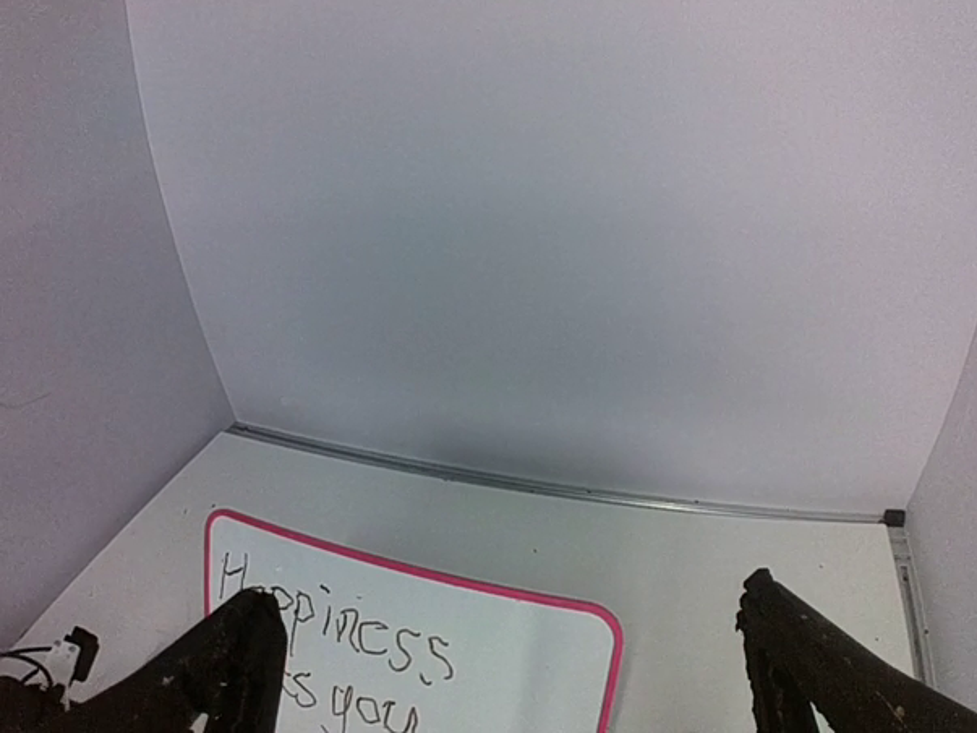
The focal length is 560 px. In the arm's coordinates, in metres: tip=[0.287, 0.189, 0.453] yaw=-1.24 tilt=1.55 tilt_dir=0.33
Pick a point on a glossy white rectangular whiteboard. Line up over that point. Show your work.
Glossy white rectangular whiteboard: pixel (401, 647)
Spot straight below the gripper: below the picture
Gap right in the picture ≈ -0.103 m
Gap up in the picture ≈ 0.156 m
Picture right, in the arm's axes = (cos(yaw), sin(yaw)) = (cos(-1.24), sin(-1.24)) = (0.325, -0.946)
Picture up, in the arm's axes = (-sin(yaw), cos(yaw)) = (0.946, 0.325)
Move = gap right × picture right + gap up × picture up = -0.103 × (0.325, -0.946) + 0.156 × (0.946, 0.325) = (0.114, 0.148) m
Goal = tip + move = (0.287, 0.189) + (0.114, 0.148) = (0.401, 0.337) m
Distance to move = √(0.114² + 0.148²) = 0.187 m
Already lined up (within 0.02 m)? 0.187 ≥ 0.02, so no
